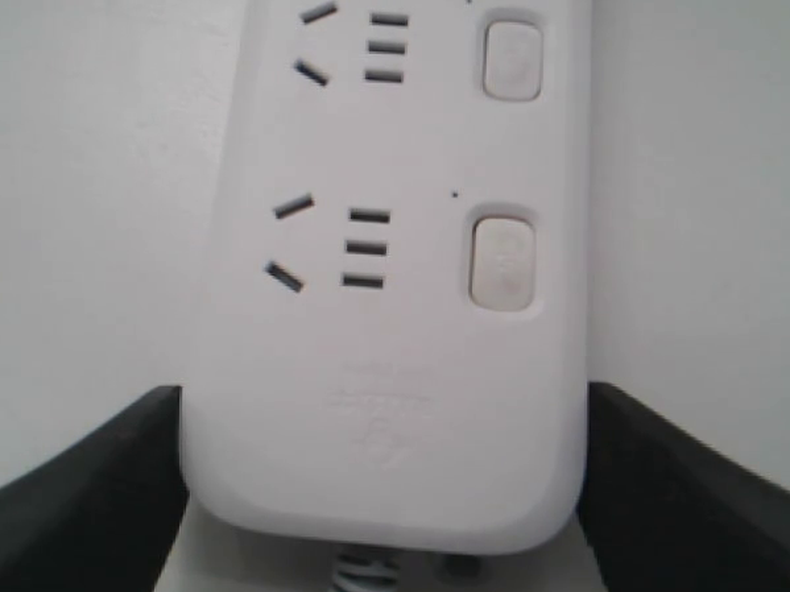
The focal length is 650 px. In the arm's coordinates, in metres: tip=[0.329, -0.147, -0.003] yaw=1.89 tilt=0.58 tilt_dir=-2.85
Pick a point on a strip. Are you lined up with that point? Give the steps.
Strip: at (393, 328)
Where the gripper would land: (386, 457)
Error right in the image ≈ 0.000 m
Error up in the image ≈ 0.023 m
Image right, in the arm's axes = (cos(yaw), sin(yaw)) = (cos(1.89), sin(1.89)) = (-0.314, 0.949)
Image up, in the arm's axes = (-sin(yaw), cos(yaw)) = (-0.949, -0.314)
Move = error right · image right + error up · image up = 0.000 · (-0.314, 0.949) + 0.023 · (-0.949, -0.314) = (-0.022, -0.007) m
New position = tip + move = (0.329, -0.147) + (-0.022, -0.007) = (0.307, -0.154) m
Length of the move = √((-0.022)² + (-0.007)²) = 0.023 m
Lined up (within 0.02 m)? 0.023 ≥ 0.02, so no
